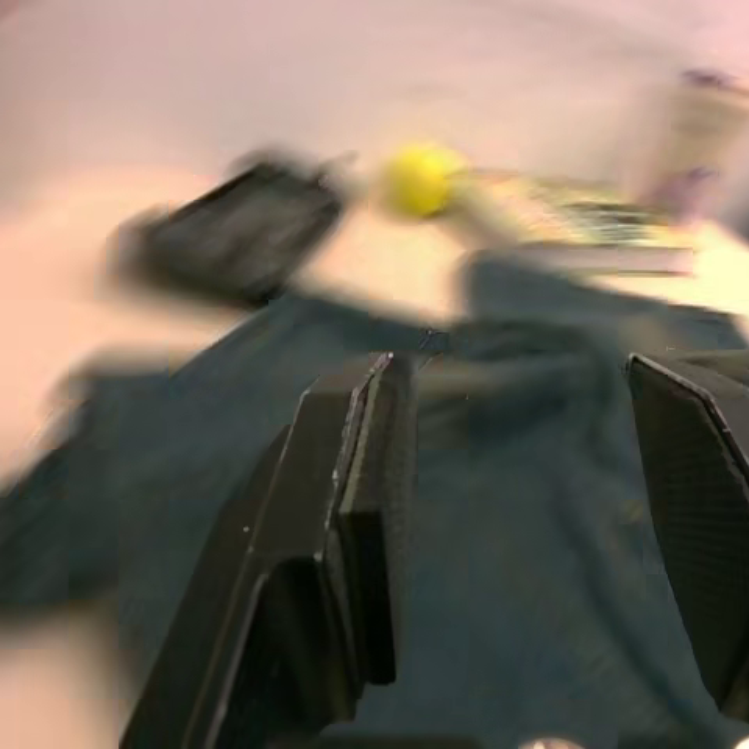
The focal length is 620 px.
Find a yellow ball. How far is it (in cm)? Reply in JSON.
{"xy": [423, 177], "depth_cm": 56.4}
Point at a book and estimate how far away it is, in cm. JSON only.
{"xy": [592, 234], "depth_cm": 58.5}
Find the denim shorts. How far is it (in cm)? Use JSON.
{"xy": [500, 514], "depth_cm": 27.8}
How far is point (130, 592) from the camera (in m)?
0.202
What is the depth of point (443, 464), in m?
0.297
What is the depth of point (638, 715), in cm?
21.8
